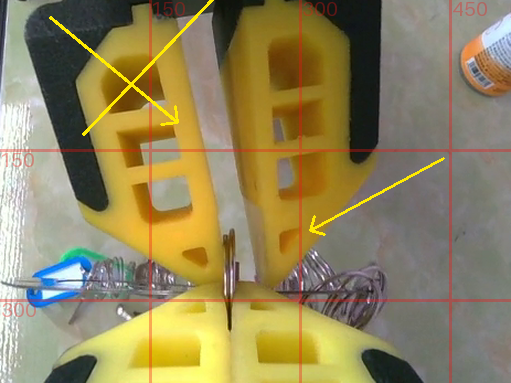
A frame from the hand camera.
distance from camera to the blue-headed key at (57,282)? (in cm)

about 26.0 centimeters

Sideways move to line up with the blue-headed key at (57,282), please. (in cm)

10.1 centimeters to the left

